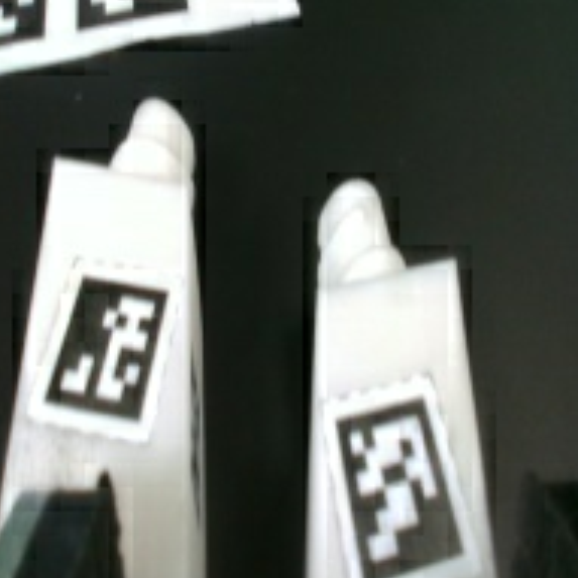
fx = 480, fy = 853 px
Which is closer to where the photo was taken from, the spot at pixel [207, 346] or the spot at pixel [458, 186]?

The spot at pixel [207, 346]

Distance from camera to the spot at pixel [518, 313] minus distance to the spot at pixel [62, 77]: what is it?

About -0.041 metres

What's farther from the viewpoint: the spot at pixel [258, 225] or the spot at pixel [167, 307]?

The spot at pixel [258, 225]

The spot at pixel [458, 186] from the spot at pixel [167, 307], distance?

About 0.119 metres

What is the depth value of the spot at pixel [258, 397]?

About 0.143 metres

